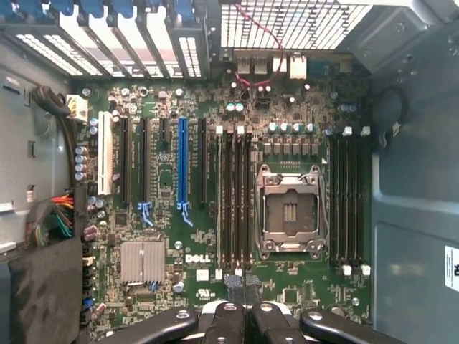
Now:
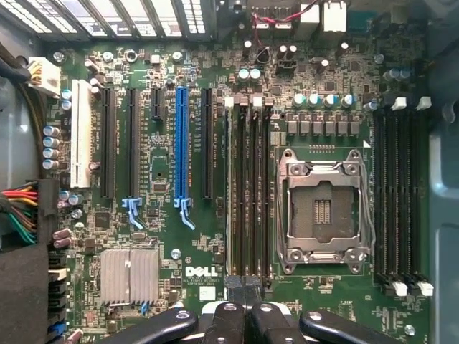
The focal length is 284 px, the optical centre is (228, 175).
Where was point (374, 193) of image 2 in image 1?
[329, 198]
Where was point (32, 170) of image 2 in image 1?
[66, 181]
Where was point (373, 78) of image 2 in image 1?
[329, 110]
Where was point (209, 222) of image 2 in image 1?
[204, 220]
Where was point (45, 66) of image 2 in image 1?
[78, 101]
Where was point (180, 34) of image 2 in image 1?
[181, 76]
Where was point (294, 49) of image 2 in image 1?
[269, 89]
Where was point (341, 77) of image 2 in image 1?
[305, 109]
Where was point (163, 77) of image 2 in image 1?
[168, 108]
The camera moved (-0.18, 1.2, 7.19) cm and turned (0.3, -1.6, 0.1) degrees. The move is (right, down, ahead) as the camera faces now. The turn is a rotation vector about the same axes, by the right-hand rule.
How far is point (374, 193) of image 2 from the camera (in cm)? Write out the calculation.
In image 1: (329, 198)
Lens distortion: small
With the camera's turn undone = (329, 198) rotated by (-0.3, 1.6, -0.1) degrees = (338, 200)
Disparity in x = 338 − 374 = -36 px
Pixels from centre = 338 − 228 = 110 px
Depth = (focal length × move right − pixels from centre × move ahead) / disparity = (284 × (-0.18) − 110 × 7.19) / (-36) = (-51.12 − 790.9) / (-36) = -842.02 / (-36) = 23.4 cm
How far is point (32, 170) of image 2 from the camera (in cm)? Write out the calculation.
In image 1: (66, 181)
Lens distortion: small
With the camera's turn undone = (66, 181) rotated by (-0.3, 1.6, -0.1) degrees = (76, 183)
Disparity in x = 76 − 32 = 44 px
Pixels from centre = 76 − 228 = -152 px
Depth = (focal length × move right − pixels from centre × move ahead) / disparity = (284 × (-0.18) − (-152) × 7.19) / 44 = (-51.12 − (-1092.88)) / 44 = 1041.76 / 44 = 23.7 cm
